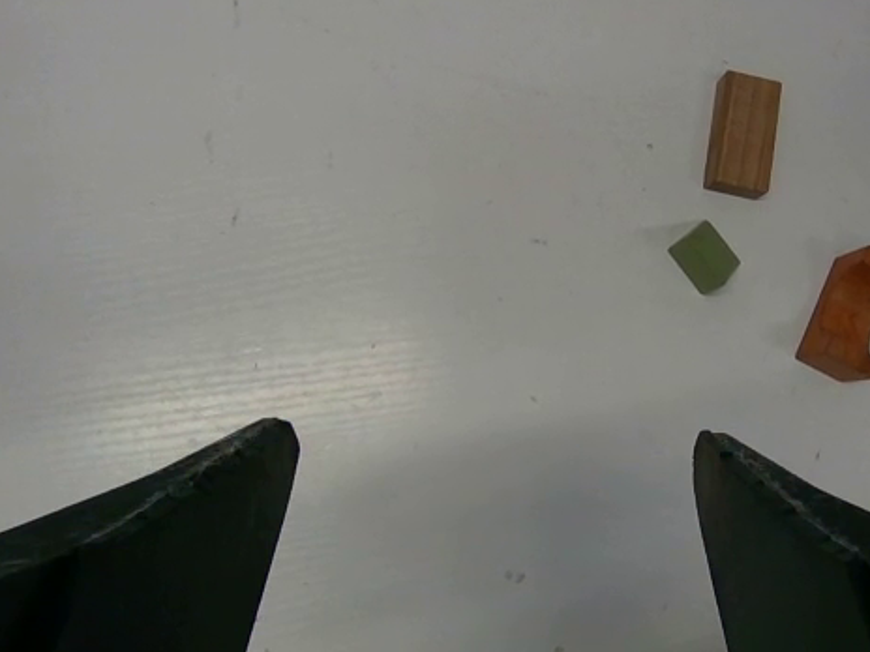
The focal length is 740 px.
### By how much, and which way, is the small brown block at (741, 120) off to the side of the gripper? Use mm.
116 mm right

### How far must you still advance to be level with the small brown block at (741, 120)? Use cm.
~24.7 cm

